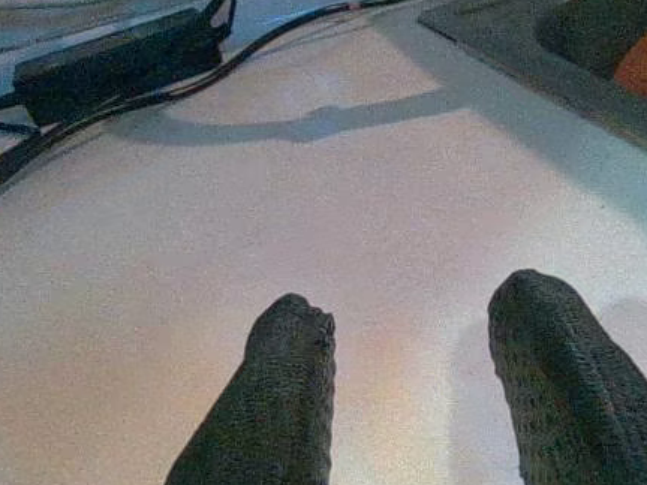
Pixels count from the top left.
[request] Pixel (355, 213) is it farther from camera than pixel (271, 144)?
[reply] No.
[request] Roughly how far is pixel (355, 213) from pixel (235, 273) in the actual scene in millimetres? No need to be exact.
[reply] 49
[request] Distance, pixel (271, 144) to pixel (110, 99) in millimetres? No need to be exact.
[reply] 155
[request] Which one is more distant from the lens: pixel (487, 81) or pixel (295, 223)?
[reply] pixel (487, 81)
